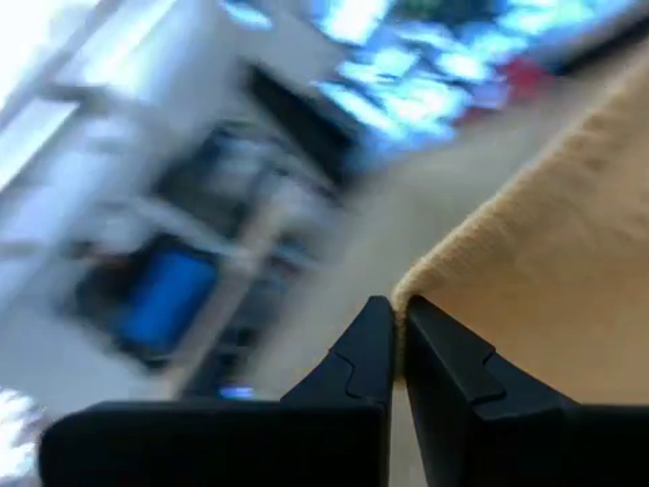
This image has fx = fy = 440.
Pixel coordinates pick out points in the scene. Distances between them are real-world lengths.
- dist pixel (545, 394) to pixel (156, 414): 0.05 metres
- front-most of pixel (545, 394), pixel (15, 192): pixel (545, 394)
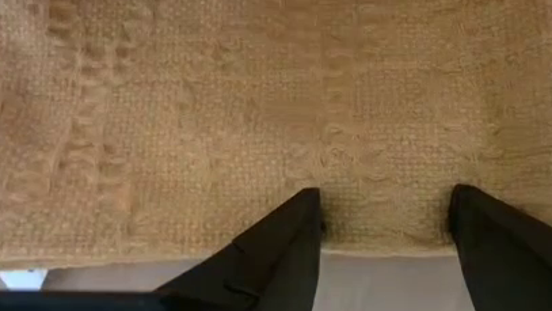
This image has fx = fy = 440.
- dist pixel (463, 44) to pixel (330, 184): 0.05 metres
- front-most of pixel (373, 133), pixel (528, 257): pixel (528, 257)
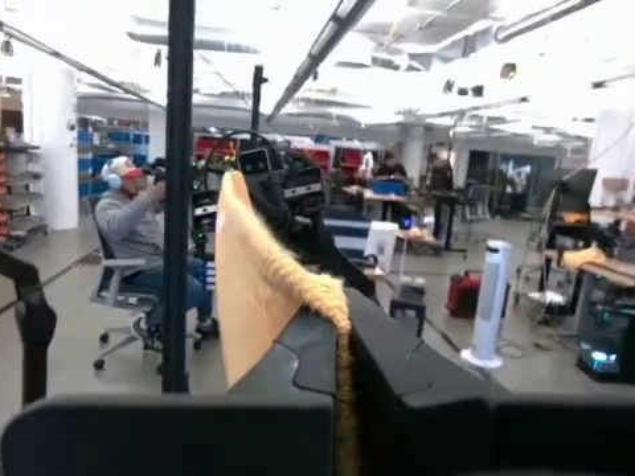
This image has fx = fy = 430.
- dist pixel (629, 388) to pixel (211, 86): 4.78 metres
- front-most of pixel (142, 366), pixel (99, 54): pixel (142, 366)
